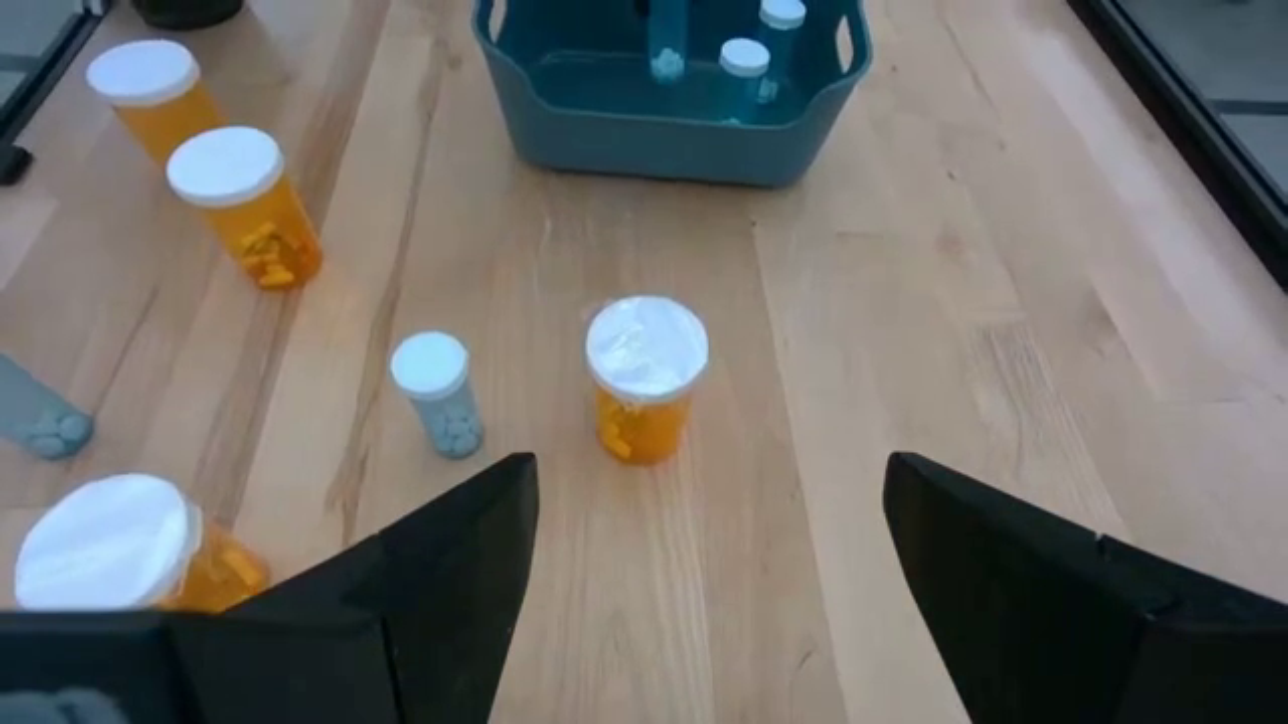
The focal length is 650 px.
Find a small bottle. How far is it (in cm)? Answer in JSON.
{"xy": [431, 354], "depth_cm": 23.6}
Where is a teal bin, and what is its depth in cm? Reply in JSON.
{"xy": [600, 121], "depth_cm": 33.6}
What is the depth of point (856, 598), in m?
0.258
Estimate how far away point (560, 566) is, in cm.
25.8
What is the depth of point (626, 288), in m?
0.336
